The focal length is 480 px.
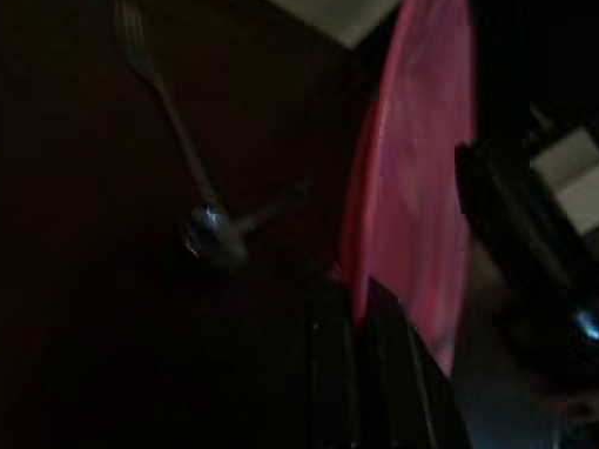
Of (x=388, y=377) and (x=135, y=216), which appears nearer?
(x=388, y=377)

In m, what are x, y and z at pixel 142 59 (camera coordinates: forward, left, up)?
(0.325, 0.105, 0.111)

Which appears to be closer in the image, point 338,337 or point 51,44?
point 338,337

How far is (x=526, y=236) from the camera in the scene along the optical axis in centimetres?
17.9

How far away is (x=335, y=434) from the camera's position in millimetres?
65

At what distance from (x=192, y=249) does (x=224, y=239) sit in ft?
0.066

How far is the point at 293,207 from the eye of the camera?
0.355 metres

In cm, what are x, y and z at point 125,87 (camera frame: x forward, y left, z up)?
(29.4, 10.6, 8.3)

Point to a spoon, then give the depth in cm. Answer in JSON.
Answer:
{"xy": [213, 235], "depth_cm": 25.4}

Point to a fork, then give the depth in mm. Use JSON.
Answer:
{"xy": [157, 75], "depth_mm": 326}

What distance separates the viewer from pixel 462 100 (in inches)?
7.70

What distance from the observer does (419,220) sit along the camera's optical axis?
18.8 centimetres

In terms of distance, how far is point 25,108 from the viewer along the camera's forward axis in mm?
228

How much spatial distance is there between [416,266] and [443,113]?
0.200 ft

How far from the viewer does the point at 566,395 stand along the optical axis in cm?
17.5

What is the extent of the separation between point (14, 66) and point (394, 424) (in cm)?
25.4

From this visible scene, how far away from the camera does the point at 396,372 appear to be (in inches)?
2.90

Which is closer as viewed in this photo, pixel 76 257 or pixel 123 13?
pixel 76 257
